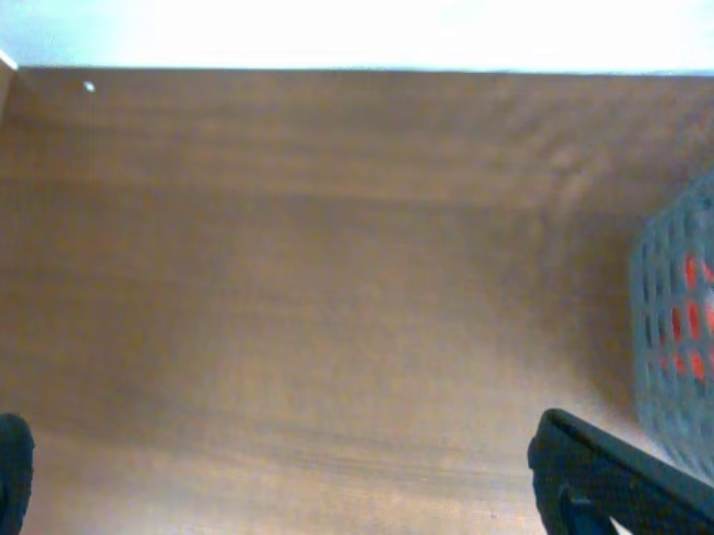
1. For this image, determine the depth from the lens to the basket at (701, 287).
0.330 m
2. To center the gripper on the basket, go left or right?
right
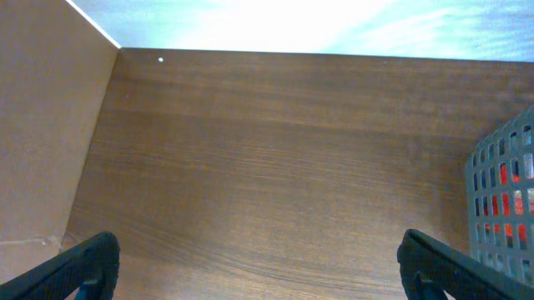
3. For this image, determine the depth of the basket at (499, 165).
0.348 m
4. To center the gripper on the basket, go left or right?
right
